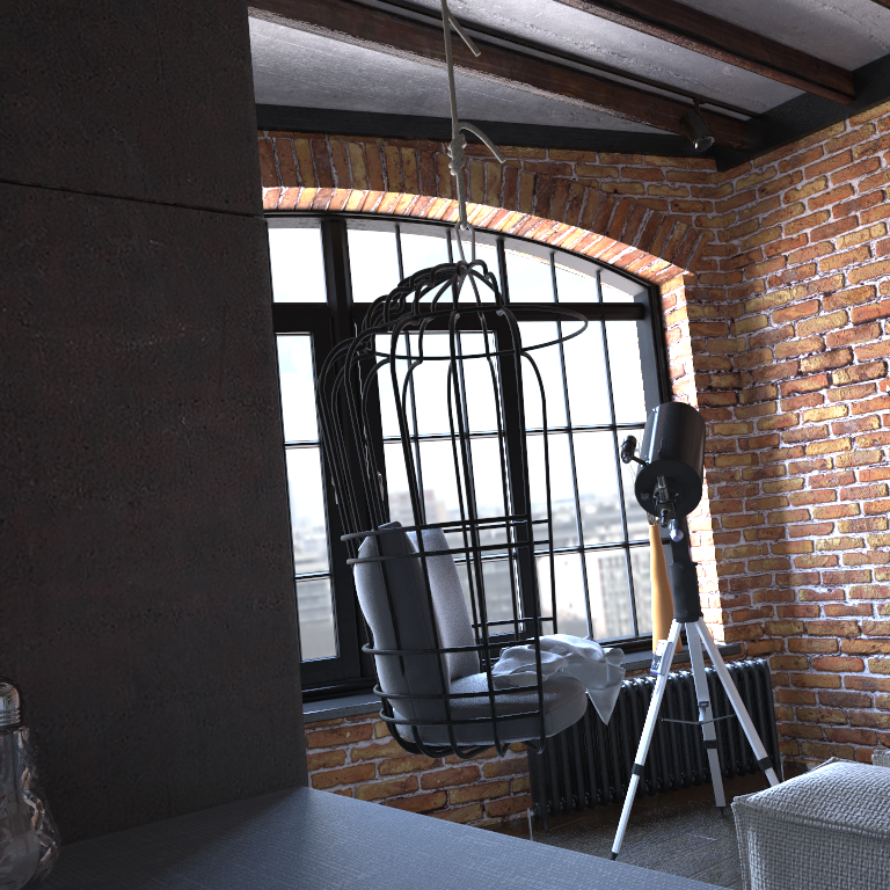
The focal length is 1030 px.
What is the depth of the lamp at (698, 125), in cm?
408.6
